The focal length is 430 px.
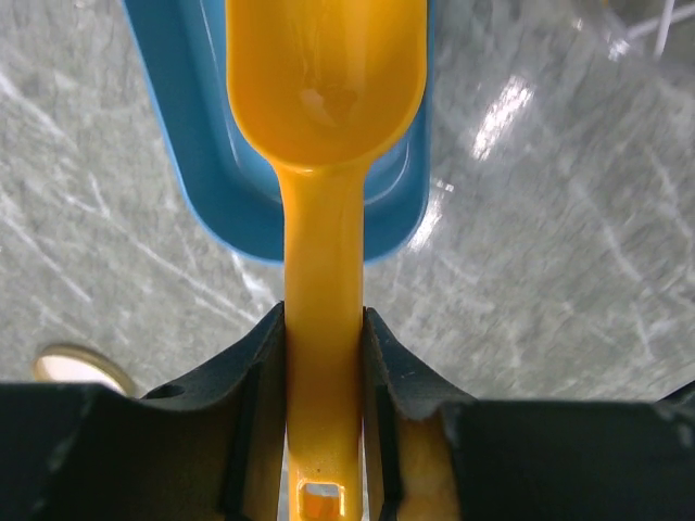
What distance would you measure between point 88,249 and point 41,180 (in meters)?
0.048

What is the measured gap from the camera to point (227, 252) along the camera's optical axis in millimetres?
251

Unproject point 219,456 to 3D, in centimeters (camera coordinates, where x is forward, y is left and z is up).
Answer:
(5.6, 1.7, -2.6)

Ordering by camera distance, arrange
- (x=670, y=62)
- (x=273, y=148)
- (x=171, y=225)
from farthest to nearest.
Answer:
1. (x=171, y=225)
2. (x=670, y=62)
3. (x=273, y=148)

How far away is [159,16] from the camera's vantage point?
0.165 meters

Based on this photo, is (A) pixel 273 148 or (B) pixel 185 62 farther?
(B) pixel 185 62

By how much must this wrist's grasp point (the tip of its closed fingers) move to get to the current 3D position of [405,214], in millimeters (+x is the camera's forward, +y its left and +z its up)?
(40, -32, 39)

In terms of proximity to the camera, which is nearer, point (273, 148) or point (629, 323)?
point (273, 148)

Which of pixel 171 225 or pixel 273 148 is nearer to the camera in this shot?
pixel 273 148

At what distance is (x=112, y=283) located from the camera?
284mm

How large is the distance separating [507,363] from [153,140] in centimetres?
24.2

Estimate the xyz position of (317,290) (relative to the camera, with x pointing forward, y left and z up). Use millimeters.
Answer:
(117, 8, -7)

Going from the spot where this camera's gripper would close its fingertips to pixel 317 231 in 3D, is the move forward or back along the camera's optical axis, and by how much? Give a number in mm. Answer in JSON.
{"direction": "back", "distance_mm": 37}

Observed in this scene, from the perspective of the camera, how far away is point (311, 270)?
0.116m

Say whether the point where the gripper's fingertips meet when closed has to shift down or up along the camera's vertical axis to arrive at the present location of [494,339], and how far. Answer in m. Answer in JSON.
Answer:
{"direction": "down", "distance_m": 0.028}

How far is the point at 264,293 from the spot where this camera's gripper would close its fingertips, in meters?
0.125

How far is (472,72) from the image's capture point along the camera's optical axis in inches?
6.75

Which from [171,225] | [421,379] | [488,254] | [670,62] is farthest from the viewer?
[171,225]

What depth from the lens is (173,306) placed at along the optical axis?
288mm

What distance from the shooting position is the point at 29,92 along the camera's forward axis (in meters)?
0.209

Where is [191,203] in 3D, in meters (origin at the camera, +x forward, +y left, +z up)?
(0.190, 0.069, 0.027)

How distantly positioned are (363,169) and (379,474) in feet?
0.230

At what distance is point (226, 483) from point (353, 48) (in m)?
0.100

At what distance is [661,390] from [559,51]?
220 millimetres

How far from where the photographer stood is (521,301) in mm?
237

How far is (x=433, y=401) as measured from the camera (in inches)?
2.81

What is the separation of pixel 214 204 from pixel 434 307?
0.446 ft
